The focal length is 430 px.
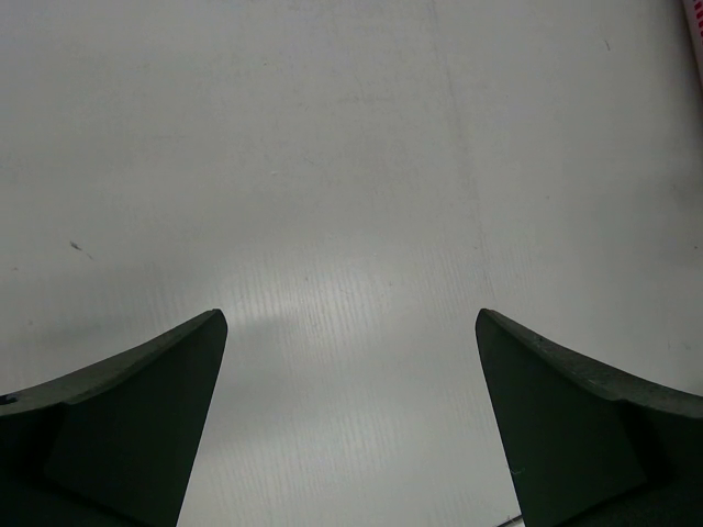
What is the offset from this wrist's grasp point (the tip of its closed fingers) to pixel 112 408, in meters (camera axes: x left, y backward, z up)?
(0.045, 0.068, -0.009)

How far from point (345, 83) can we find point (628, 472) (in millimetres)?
322

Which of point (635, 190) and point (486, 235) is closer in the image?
point (486, 235)

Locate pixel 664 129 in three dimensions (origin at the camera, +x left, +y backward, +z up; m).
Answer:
(-0.344, -0.472, 0.157)

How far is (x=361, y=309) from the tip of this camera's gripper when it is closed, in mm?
168

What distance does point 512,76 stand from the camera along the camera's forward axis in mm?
396

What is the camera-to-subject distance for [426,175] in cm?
35.0

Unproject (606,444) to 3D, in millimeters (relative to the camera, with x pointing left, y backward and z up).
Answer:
(-44, -74, -30)

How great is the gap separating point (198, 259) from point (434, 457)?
22.6 centimetres

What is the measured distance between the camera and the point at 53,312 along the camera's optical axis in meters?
0.25

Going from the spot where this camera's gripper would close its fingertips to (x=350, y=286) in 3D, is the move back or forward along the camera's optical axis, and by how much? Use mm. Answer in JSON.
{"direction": "forward", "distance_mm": 166}

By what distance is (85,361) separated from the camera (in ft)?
0.82

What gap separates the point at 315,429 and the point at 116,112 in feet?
0.81

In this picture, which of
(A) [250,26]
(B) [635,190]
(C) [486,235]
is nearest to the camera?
(A) [250,26]

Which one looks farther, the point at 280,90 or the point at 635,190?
the point at 635,190

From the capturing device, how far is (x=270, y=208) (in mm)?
301

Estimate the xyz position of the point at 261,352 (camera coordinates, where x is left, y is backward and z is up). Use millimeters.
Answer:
(61, -288, -55)

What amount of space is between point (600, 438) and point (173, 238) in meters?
0.26

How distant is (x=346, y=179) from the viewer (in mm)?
324

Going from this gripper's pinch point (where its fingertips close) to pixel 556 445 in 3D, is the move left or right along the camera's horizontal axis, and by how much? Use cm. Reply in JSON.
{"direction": "right", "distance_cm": 4.5}

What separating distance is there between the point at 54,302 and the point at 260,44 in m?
0.22

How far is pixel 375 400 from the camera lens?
0.31m

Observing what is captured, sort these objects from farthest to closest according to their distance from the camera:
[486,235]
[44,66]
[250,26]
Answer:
1. [486,235]
2. [250,26]
3. [44,66]

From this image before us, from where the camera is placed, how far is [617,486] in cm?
7.1

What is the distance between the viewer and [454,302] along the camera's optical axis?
346 mm

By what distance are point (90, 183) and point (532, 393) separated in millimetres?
272
